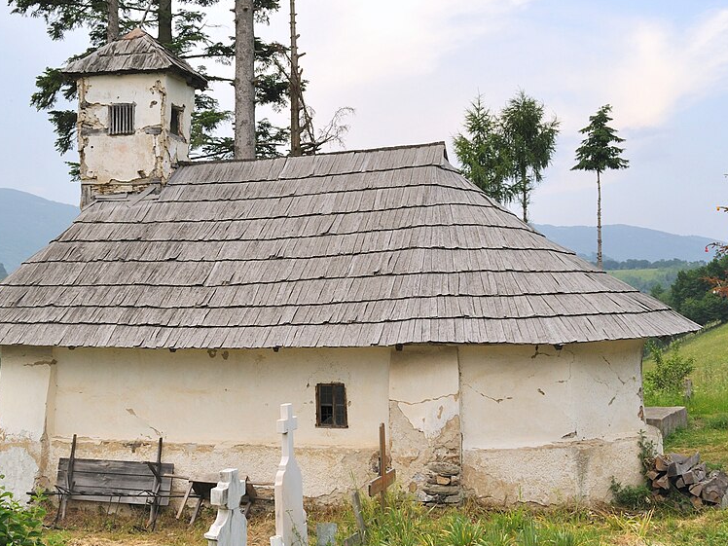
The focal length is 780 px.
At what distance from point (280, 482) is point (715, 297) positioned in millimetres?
41497

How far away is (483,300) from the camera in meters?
9.60

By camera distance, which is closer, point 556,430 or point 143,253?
point 556,430

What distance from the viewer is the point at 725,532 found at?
7.17 metres

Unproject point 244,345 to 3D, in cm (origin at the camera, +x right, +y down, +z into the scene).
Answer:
(-149, 90, 970)

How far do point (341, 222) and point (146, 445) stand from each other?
4.16 m

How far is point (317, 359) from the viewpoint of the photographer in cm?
1022

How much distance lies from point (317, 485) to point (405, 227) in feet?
11.9

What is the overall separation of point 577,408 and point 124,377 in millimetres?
6037

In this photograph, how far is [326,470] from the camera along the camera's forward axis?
32.8ft

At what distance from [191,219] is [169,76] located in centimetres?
301

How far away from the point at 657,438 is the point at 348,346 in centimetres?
419

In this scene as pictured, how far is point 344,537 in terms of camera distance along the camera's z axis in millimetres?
7761

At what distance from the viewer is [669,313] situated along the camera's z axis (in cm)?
1061

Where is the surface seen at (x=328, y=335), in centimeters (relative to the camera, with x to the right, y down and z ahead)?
(-44, 76, 959)

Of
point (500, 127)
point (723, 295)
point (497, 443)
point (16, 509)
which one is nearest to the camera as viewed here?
point (16, 509)

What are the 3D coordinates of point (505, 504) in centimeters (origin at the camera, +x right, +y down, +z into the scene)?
(167, 274, 940)

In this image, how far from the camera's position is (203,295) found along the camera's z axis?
10.6 m

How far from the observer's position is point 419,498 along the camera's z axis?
9.24m

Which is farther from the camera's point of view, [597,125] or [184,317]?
[597,125]

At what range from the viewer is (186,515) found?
34.0 ft

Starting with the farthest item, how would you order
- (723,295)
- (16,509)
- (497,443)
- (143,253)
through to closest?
(723,295)
(143,253)
(497,443)
(16,509)

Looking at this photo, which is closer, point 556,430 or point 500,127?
point 556,430
